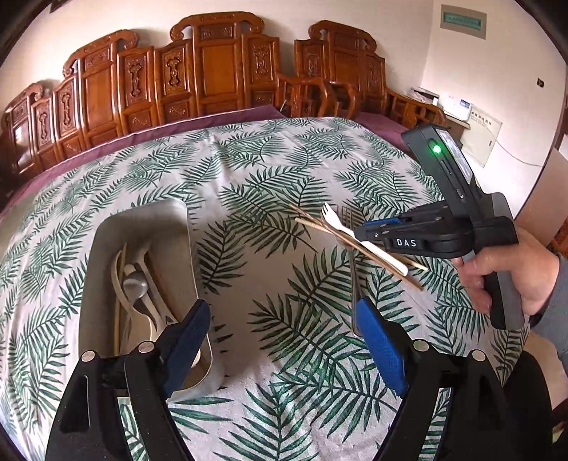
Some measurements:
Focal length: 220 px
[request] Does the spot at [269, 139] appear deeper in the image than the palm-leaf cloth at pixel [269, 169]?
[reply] Yes
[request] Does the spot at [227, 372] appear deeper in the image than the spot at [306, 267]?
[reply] No
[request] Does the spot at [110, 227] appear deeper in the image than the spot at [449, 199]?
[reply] Yes
